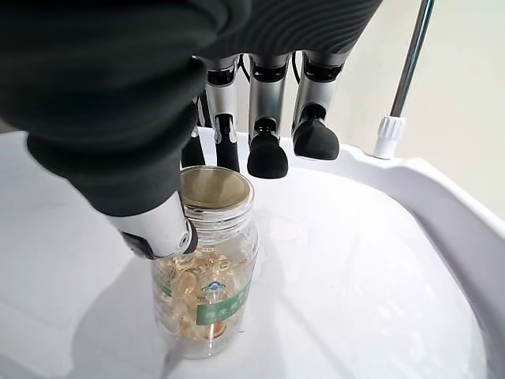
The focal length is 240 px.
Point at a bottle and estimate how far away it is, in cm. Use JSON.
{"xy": [200, 287], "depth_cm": 11.8}
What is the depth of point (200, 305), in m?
0.121
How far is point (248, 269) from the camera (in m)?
0.125
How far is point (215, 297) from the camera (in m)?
0.120
